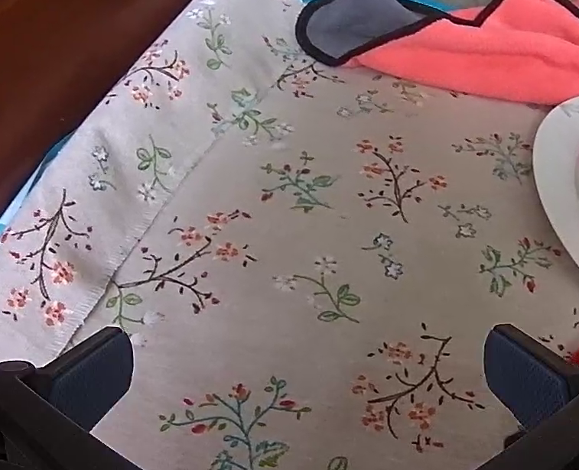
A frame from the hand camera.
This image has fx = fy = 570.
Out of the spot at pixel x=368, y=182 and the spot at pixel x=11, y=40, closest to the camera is the spot at pixel x=11, y=40.
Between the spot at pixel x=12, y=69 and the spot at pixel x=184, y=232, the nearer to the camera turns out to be the spot at pixel x=12, y=69.
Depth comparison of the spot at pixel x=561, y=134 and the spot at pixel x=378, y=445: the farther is the spot at pixel x=561, y=134.
